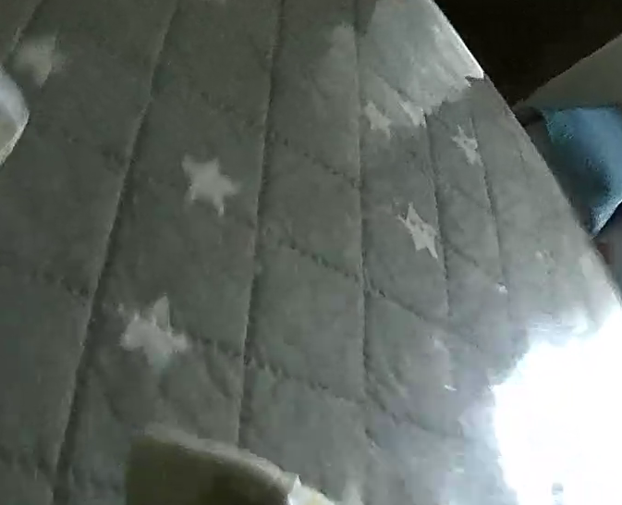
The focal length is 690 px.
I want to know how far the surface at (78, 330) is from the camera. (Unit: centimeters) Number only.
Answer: 18
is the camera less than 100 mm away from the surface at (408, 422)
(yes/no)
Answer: No
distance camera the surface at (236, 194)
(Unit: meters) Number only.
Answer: 0.25
